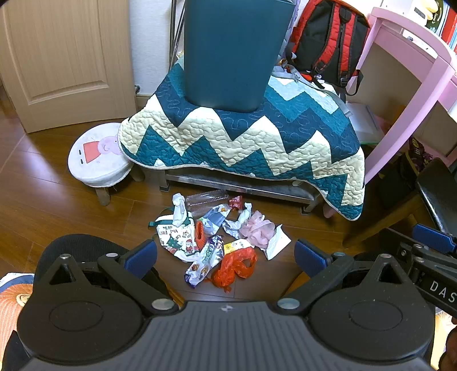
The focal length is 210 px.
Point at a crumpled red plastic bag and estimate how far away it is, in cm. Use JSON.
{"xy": [235, 266], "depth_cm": 63.0}
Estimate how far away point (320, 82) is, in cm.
68.1
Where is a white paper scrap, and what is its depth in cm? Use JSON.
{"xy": [276, 243], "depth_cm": 72.4}
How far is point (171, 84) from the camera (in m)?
0.54
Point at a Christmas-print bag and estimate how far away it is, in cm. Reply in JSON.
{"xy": [176, 237], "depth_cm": 67.2}
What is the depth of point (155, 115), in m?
0.48
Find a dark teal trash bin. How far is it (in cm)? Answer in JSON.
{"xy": [234, 54], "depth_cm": 36.6}
